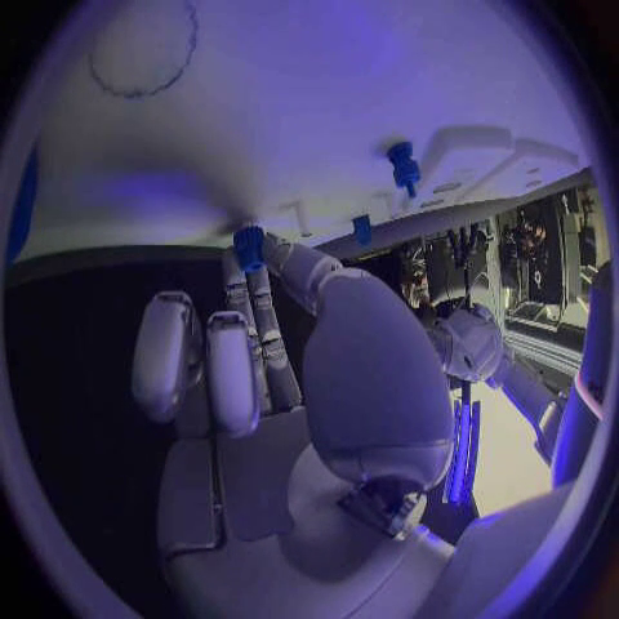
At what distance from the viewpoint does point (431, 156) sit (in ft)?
0.222

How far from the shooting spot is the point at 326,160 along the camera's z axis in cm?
7.2

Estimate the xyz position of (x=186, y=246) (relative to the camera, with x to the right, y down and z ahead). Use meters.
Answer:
(-0.091, -0.039, 0.112)

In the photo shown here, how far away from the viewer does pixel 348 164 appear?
78 mm

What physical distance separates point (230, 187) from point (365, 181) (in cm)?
8.3

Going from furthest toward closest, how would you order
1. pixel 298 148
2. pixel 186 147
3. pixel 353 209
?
pixel 353 209
pixel 298 148
pixel 186 147

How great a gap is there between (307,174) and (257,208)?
37 mm

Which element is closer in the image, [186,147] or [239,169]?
[186,147]

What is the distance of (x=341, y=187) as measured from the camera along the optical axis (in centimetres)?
10.2

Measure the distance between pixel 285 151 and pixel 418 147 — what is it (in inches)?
2.75

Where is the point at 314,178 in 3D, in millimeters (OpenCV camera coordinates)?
(5, -58, 85)

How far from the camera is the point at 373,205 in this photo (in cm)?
14.4

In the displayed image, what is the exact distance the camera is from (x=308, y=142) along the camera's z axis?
0.190 ft

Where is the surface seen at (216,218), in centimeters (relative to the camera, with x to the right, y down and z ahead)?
(-5.4, -4.4, 9.2)

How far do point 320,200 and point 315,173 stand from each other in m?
0.034

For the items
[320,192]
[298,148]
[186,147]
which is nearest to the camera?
[186,147]

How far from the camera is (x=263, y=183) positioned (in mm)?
77

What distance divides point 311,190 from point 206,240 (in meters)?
0.083

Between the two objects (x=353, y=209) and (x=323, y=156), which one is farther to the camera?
(x=353, y=209)

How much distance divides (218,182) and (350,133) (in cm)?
5.8

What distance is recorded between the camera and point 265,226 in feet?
0.426

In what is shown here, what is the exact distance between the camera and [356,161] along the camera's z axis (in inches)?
3.00

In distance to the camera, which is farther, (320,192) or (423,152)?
(320,192)
